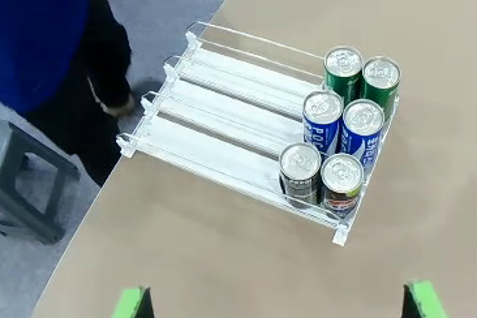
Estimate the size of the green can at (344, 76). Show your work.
Physical size ~ 7.4 cm
Endpoints: (344, 46), (344, 99)
Size in pixels = 99 - 46 = 53 px
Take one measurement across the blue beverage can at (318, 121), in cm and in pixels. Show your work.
Physical size ~ 4.3 cm
Endpoints: (304, 120), (339, 124)
Size in pixels = sqrt((339 - 304)**2 + (124 - 120)**2) = 35 px
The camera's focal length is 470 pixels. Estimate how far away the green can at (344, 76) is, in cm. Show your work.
Depth = focal length * physical size / size in pixels = 470 * 7.4 / 53 = 65.6 cm
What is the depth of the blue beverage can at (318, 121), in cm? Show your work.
Depth = focal length * physical size / size in pixels = 470 * 4.3 / 35 = 57.7 cm
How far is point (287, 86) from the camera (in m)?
0.761
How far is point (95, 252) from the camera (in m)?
0.663
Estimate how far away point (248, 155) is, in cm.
71.2
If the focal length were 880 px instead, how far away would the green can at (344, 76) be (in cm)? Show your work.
Depth = focal length * physical size / size in pixels = 880 * 7.4 / 53 = 122.9 cm
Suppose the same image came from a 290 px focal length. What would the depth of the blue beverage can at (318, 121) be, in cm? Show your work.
Depth = focal length * physical size / size in pixels = 290 * 4.3 / 35 = 35.6 cm
